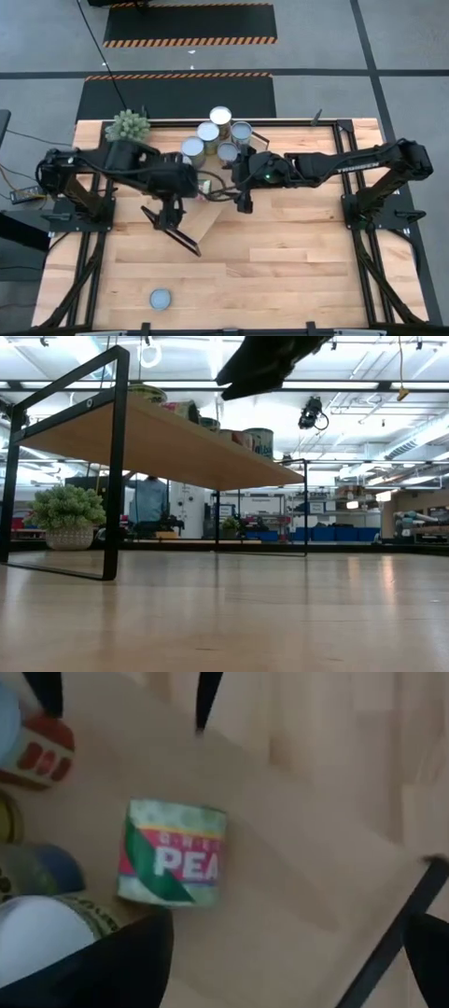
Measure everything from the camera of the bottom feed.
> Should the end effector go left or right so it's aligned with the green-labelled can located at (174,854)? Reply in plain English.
The side of the gripper that the green-labelled can located at (174,854) is on is the left.
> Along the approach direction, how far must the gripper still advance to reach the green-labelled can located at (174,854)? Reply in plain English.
Along the tool axis, the green-labelled can located at (174,854) sits beyond the tool tip by 10 centimetres.
